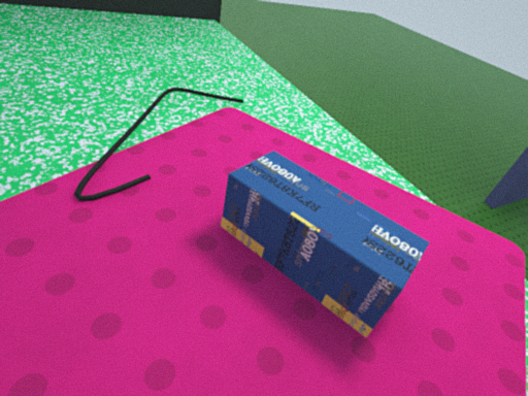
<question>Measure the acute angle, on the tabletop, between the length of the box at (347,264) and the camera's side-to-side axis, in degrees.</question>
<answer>39 degrees</answer>
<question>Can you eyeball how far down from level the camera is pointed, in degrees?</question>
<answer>39 degrees</answer>
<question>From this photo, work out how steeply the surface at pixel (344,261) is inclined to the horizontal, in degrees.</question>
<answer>90 degrees</answer>
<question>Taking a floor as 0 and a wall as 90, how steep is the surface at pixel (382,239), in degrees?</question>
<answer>0 degrees</answer>
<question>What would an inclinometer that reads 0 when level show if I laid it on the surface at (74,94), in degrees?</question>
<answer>0 degrees</answer>
